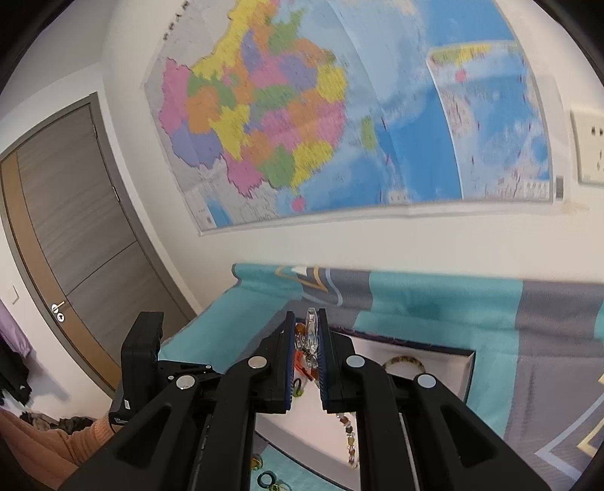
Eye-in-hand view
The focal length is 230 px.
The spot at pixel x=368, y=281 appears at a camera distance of 382 mm.
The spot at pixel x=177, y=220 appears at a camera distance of 873 mm.
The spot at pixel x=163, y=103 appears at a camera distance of 486 mm.
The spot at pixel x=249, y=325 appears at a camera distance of 462 mm.
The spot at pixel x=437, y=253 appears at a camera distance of 298 mm.
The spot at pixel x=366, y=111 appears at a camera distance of 246 mm.
